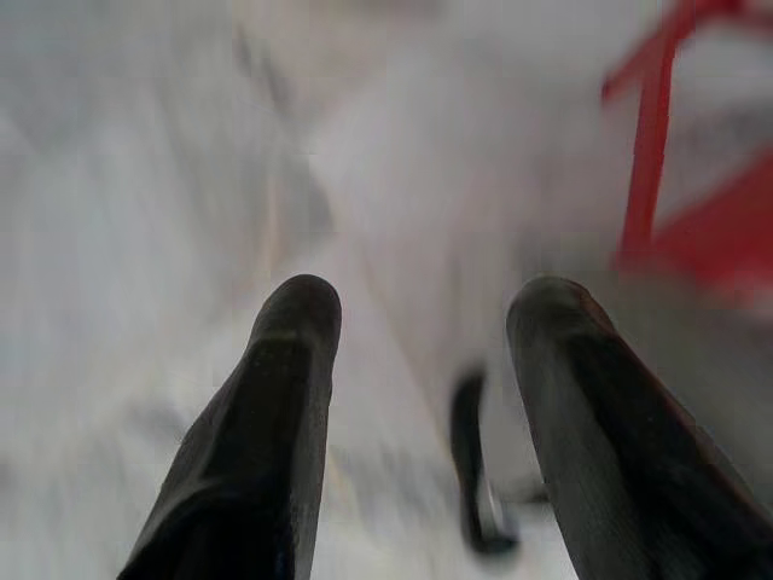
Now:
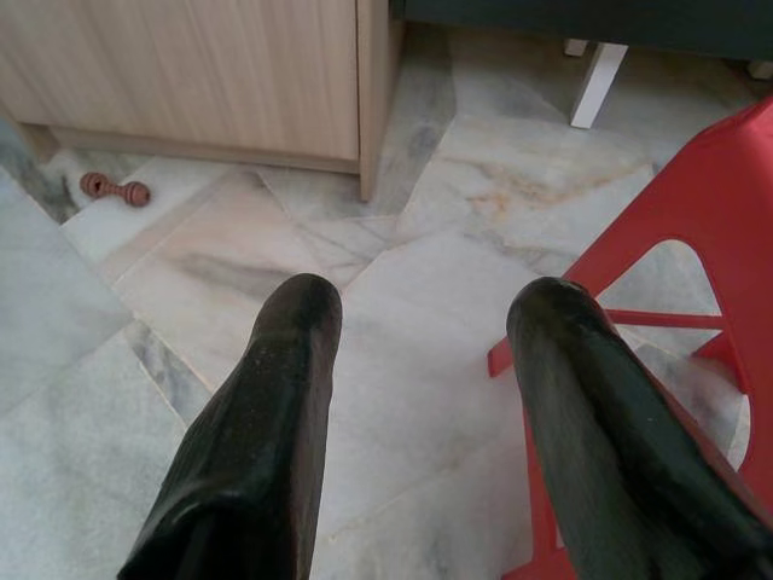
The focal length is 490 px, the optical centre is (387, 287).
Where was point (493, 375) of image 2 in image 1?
[606, 100]
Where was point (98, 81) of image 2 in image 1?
out of view
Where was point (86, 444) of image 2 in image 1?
[198, 132]
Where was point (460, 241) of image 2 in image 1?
out of view
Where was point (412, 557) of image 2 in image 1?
[499, 257]
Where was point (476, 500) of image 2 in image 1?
[568, 217]
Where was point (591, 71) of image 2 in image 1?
out of view
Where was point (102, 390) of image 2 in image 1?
[208, 85]
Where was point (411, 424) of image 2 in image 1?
[511, 142]
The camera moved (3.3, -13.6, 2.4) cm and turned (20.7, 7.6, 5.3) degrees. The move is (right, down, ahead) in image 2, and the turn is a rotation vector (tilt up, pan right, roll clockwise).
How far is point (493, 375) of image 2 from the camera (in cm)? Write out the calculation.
Same point in image 1: (606, 100)
Lens distortion: small
Without the rotation = (606, 100) rotated by (-20.7, -7.6, -5.3) degrees = (511, 275)
Disparity in y = 275 - 375 = -100 px
Pixels from centre = 275 - 287 = -12 px
Depth = (focal length × move down - pixels from centre × move ahead) / disparity = (490 × (-13.6) - (-12) × 2.4) / (-100) = (-6664 - (-28.8)) / (-100) = -6635.2 / (-100) = 66.4 cm
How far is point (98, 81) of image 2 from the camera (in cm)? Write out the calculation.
Same point in image 1: out of view, so can't triangulate
Estimated depth ≈ 67.2 cm
